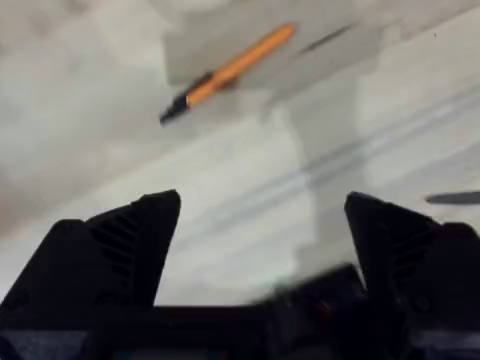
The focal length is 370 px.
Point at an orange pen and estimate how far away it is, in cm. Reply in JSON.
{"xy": [214, 80], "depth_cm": 32.1}
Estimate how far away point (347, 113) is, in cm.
36.7
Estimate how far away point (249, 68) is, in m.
0.328
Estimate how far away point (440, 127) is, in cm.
39.1
